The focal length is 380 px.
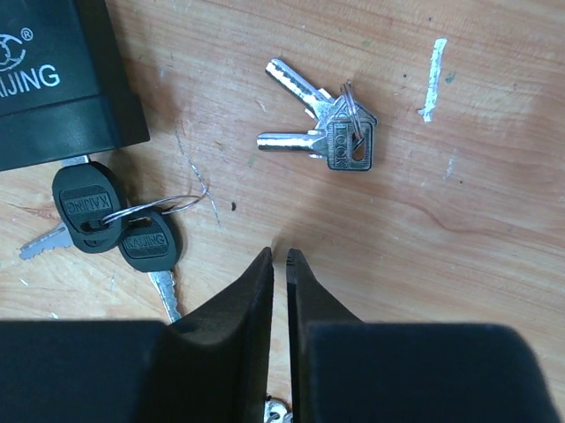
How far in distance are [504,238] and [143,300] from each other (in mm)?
151

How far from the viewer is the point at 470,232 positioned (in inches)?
5.35

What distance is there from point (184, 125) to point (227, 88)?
2.2 cm

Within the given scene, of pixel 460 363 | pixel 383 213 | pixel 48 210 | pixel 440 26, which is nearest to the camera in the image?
pixel 460 363

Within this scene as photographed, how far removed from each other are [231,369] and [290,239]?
0.312 ft

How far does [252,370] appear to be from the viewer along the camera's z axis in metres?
0.078

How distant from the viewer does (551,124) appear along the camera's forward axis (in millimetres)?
119

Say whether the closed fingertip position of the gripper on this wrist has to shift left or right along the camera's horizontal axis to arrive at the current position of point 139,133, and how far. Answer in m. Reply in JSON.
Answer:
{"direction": "left", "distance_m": 0.048}

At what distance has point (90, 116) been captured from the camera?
0.116 m

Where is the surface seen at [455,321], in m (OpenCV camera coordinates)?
(0.072, 0.046, 0.155)

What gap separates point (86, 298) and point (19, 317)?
0.138 feet

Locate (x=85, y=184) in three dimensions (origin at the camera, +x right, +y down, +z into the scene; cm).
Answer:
(-6.8, -0.9, 13.4)

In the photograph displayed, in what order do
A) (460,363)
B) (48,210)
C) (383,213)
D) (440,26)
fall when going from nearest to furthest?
(460,363) → (440,26) → (383,213) → (48,210)

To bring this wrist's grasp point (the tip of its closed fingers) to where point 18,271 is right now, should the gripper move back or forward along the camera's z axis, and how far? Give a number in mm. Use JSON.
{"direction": "forward", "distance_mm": 30}

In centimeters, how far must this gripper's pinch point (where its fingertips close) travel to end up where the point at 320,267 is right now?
1.6

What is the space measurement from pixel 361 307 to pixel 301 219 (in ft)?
0.148

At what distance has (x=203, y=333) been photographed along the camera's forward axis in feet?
0.234

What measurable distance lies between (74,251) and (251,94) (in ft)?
0.349

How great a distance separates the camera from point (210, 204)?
150 mm

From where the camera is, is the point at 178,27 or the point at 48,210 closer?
the point at 178,27

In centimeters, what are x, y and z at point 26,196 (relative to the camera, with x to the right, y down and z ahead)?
(-10.8, -0.7, 16.3)

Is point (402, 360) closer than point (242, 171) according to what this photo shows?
Yes

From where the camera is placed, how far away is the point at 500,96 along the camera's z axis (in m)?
0.118

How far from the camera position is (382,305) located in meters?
0.153

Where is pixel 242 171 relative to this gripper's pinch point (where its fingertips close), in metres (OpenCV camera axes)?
(-0.015, -0.034, -0.007)

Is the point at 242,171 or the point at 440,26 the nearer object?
the point at 440,26

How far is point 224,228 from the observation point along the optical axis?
15.3cm
